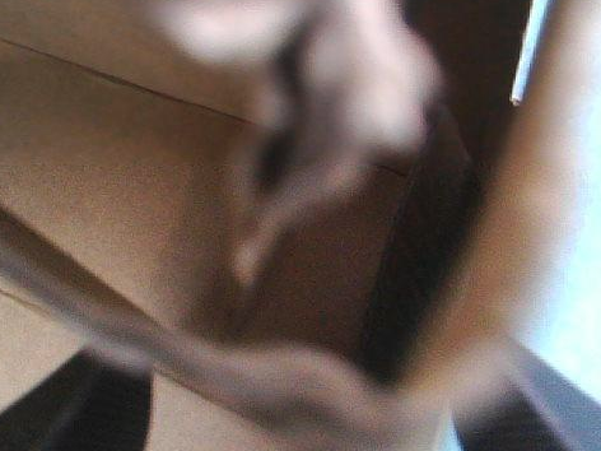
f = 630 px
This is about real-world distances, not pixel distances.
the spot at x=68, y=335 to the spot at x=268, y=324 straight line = 3.0 in
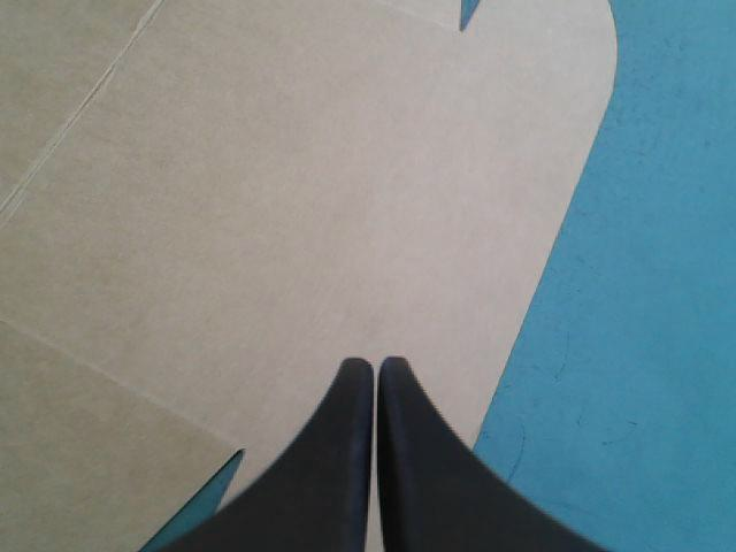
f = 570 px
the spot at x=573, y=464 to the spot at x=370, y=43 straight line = 10.6 in
